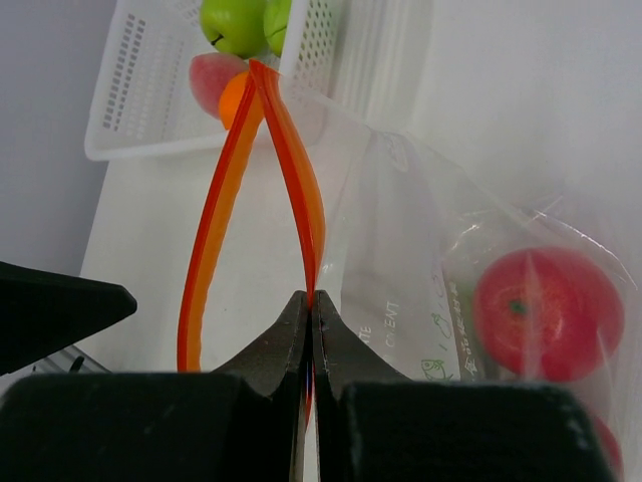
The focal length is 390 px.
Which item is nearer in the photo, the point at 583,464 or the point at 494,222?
the point at 583,464

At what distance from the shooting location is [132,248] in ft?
1.93

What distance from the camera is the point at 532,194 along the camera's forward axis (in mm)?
283

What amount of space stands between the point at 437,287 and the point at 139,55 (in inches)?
20.66

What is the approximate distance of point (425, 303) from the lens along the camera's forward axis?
0.29 metres

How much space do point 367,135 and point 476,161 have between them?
0.10 meters

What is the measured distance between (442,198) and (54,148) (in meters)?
0.69

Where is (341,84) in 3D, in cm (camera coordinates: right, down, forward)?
(2.1, -16.5, 40.7)

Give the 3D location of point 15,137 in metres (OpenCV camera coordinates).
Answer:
(-0.506, -0.178, 0.643)

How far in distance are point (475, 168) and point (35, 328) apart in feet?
0.98

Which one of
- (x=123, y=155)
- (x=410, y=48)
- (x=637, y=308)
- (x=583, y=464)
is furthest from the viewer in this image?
(x=123, y=155)

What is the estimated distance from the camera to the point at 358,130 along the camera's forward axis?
376 mm

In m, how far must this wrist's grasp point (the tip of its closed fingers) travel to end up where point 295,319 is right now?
0.04

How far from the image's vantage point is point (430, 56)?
13.86 inches

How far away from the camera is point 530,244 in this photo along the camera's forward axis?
0.28m

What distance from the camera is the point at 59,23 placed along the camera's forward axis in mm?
668

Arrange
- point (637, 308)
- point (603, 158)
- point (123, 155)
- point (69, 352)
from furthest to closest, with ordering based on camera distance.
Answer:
point (69, 352) > point (123, 155) > point (603, 158) > point (637, 308)

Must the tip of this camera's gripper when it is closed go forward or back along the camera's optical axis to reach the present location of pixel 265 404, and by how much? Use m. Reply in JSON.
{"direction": "back", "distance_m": 0.107}

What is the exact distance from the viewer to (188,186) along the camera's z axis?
0.53m

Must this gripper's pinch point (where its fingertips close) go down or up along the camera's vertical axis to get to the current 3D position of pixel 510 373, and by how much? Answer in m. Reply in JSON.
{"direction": "down", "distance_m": 0.061}

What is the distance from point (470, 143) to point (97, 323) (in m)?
0.29

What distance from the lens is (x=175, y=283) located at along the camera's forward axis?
20.18 inches

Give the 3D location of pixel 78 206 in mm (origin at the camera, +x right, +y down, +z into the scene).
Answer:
(-455, -72, 732)

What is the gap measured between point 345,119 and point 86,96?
1.901 feet

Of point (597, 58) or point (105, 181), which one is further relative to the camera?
point (105, 181)

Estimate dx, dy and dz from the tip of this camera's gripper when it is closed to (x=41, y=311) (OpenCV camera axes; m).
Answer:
(-0.107, 0.006, 0.005)

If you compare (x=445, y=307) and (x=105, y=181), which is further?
(x=105, y=181)
